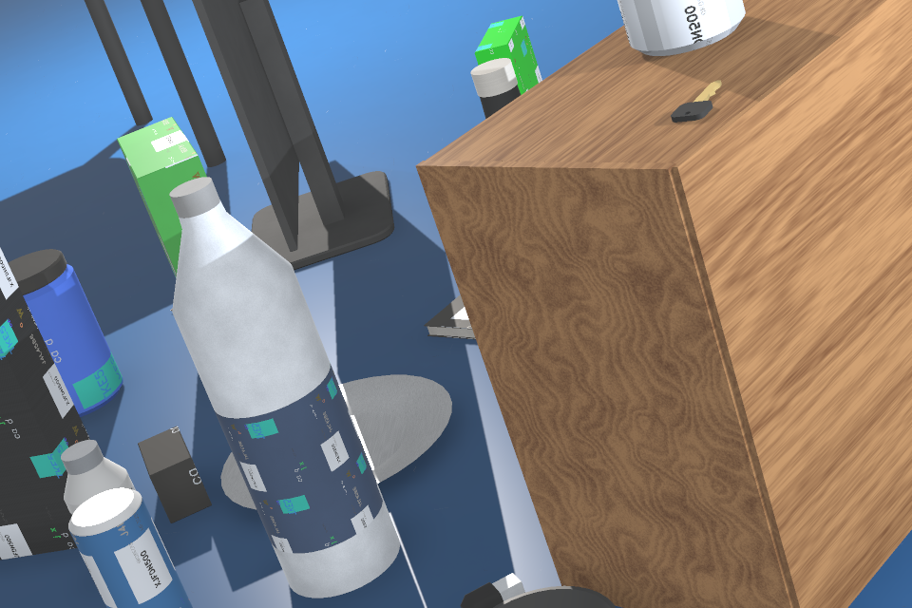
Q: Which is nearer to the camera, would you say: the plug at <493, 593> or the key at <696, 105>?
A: key
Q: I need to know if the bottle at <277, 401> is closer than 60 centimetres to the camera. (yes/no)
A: No.
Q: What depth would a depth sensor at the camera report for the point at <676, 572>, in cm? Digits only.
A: 100.4
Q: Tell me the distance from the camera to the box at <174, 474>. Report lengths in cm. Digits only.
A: 134.4
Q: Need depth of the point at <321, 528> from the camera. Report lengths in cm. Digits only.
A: 115.7
